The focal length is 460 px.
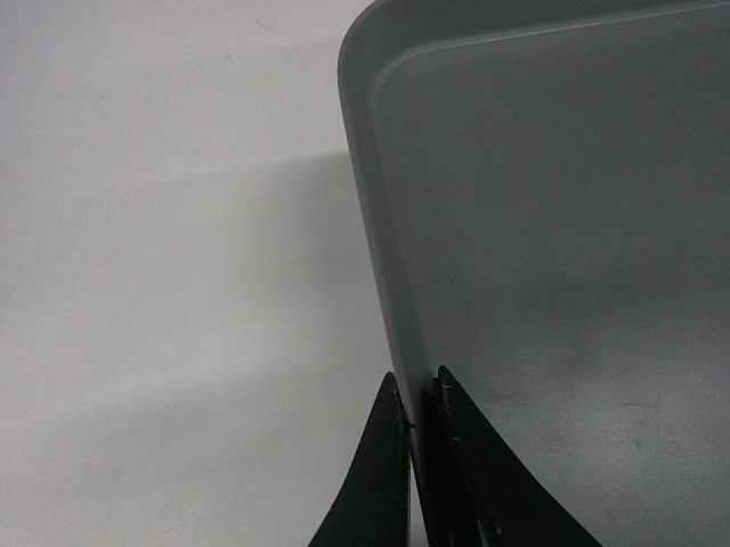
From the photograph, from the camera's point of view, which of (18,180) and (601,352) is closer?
(601,352)

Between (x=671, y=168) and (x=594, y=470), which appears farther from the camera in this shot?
(x=671, y=168)

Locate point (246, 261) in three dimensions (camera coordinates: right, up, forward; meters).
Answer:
(-0.050, 0.008, 0.183)

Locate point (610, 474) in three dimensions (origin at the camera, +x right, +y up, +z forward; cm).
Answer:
(5.0, -4.0, 9.5)

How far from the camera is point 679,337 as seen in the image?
0.106m

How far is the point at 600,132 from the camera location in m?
0.135

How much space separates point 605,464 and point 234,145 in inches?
7.49

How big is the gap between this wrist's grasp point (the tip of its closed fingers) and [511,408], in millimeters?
22

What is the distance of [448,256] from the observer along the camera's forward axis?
118 millimetres

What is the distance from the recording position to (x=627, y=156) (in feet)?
0.426

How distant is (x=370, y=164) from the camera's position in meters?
0.125

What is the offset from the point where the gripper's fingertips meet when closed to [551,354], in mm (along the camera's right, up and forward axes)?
(33, 6, 5)

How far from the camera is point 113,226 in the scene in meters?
0.197

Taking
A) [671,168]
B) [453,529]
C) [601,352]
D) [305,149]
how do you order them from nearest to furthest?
[453,529]
[601,352]
[671,168]
[305,149]

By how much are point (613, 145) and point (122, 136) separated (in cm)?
20.8

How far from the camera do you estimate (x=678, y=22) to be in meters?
0.154

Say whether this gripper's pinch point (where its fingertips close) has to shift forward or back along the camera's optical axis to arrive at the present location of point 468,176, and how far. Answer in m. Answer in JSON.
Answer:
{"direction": "forward", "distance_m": 0.030}

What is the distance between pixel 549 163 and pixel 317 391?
10.2cm

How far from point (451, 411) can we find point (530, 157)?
83mm

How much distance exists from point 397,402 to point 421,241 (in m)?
0.050

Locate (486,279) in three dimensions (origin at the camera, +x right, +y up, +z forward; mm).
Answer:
(28, 1, 115)

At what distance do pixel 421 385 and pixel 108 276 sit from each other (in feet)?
0.487

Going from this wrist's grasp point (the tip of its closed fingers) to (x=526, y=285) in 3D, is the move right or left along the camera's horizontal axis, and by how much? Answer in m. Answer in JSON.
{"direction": "right", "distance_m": 0.029}

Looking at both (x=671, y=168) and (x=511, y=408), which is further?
(x=671, y=168)

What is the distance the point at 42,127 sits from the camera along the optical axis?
227 mm

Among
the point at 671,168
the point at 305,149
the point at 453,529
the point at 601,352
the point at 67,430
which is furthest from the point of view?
the point at 305,149

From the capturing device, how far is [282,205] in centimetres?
19.4
